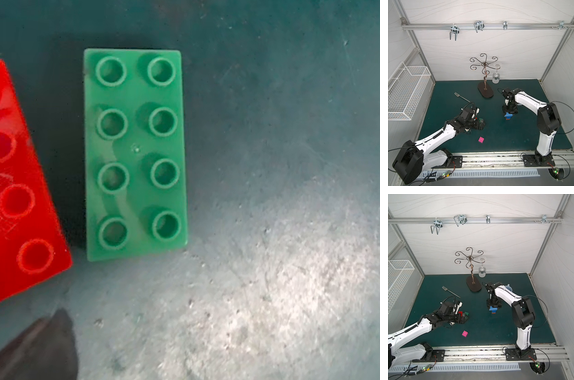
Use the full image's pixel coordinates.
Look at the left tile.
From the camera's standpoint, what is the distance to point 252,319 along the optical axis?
192 mm

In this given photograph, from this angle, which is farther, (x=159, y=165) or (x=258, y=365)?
(x=258, y=365)

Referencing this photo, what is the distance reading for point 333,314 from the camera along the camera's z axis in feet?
0.654

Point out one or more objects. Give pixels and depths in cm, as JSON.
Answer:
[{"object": "green brick", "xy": [134, 154], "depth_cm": 16.0}]

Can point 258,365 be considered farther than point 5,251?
Yes

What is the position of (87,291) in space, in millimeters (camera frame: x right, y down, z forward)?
(-32, 30, 178)

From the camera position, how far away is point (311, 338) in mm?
198

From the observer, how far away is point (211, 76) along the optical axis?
0.597 ft

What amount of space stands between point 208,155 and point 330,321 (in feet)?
0.275

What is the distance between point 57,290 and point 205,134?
0.227ft

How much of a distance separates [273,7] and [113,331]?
130mm

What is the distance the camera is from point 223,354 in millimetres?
190

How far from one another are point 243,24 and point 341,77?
50mm

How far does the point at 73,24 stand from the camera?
0.171 meters

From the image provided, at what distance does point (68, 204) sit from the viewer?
0.576 feet

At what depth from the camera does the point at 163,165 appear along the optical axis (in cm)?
16.1

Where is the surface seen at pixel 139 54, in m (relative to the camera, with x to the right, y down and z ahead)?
(-0.016, -0.043, 0.157)
